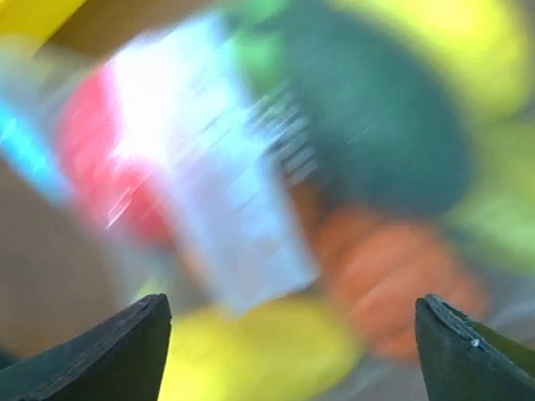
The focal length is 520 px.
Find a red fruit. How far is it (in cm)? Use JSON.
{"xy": [114, 180], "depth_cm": 19.0}
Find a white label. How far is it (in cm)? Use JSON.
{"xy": [187, 109], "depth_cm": 17.8}
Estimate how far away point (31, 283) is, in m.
0.396
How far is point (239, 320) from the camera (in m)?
0.228
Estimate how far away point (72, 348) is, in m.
0.100
